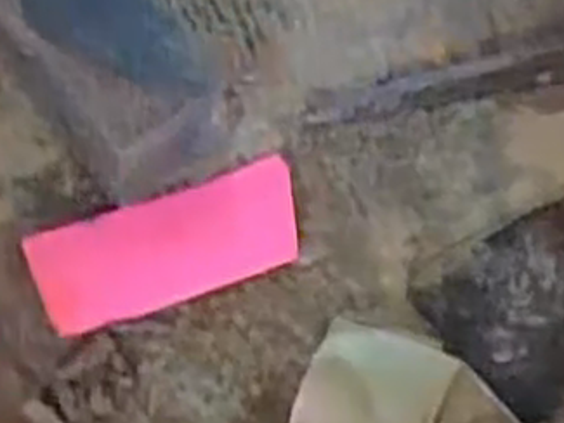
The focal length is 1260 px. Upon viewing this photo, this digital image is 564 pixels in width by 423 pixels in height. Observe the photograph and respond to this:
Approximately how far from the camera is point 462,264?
1.656ft

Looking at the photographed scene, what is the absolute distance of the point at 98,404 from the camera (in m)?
0.47

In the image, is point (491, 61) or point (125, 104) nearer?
point (125, 104)

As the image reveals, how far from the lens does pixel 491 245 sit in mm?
503

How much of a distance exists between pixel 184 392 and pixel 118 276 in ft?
0.17

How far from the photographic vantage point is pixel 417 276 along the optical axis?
1.658 feet

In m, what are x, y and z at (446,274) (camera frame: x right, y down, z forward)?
(0.065, 0.025, 0.505)

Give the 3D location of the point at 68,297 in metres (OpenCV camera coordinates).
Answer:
(-0.083, 0.034, 0.488)

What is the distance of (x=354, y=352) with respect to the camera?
1.571 feet

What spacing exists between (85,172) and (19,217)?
3.3 cm

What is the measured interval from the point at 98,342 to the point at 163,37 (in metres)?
0.12

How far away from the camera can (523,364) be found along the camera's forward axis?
492mm

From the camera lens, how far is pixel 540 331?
1.632 ft

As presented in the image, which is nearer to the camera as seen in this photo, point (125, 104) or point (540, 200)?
point (125, 104)

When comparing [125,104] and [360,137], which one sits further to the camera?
[360,137]

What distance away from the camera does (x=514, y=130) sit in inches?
21.07

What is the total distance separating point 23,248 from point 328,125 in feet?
0.45

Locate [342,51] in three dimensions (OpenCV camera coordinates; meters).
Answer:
(0.026, -0.069, 0.550)

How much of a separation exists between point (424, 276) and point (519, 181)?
0.199 feet

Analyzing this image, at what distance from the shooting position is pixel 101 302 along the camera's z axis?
1.604 feet

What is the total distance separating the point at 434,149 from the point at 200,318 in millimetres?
123
